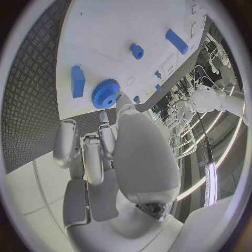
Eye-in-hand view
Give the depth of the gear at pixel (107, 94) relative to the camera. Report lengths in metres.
The depth of the gear at pixel (107, 94) is 0.115 metres.
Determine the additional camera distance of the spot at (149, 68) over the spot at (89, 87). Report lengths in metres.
Relative to the camera, the spot at (149, 68) is deeper than the spot at (89, 87) by 0.050 metres.
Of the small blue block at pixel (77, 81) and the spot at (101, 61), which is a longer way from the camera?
Of the small blue block at pixel (77, 81) and the spot at (101, 61), the more distant from the viewpoint is the spot at (101, 61).
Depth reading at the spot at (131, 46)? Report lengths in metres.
Along the camera's viewing axis, the spot at (131, 46) is 0.077 metres out.
